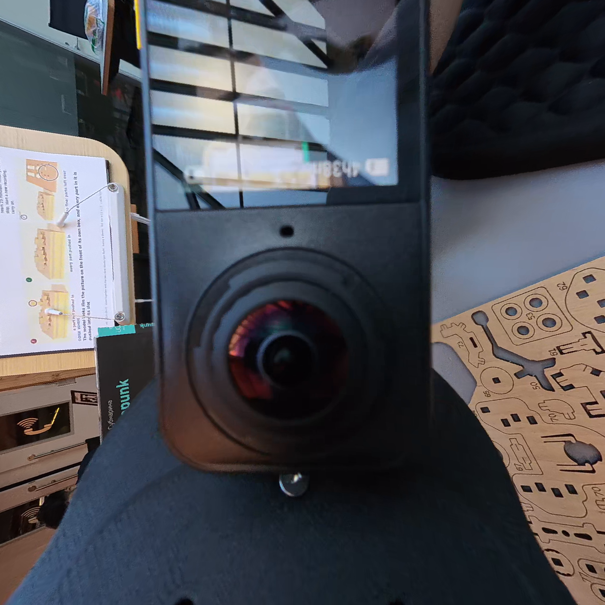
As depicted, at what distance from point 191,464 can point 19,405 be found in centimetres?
497.8

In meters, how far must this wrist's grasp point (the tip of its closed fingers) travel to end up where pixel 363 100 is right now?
0.109

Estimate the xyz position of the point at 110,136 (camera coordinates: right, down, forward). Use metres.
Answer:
(-2.765, -2.384, 3.648)

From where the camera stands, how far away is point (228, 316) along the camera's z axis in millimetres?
46

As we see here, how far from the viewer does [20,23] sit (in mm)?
2935

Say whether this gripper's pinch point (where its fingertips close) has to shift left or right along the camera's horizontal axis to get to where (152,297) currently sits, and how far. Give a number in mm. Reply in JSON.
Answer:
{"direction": "left", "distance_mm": 27}

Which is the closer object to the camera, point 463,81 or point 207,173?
point 207,173

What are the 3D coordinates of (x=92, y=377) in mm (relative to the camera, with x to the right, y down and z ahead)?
(-63, 23, 77)

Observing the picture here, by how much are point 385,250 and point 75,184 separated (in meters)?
0.498

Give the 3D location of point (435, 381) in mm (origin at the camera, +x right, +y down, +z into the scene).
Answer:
(39, 23, 75)

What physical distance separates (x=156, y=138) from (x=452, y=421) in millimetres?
91

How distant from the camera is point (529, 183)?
133 mm

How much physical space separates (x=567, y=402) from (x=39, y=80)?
17.062ft

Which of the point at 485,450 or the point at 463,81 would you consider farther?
the point at 463,81

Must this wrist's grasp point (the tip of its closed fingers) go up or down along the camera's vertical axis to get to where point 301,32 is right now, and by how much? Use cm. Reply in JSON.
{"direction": "up", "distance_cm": 3.6}

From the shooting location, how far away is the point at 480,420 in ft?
0.211

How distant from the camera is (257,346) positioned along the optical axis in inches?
1.83

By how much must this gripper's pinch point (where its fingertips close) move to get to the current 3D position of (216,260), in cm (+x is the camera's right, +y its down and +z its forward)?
(-1.5, 0.7, -10.6)

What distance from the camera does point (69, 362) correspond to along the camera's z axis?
374 millimetres

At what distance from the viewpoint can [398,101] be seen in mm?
45

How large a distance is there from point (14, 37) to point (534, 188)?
5.334 metres

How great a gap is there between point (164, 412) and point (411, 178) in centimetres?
6.3

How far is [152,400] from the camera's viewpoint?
0.230 feet

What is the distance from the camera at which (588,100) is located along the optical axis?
4.11 inches
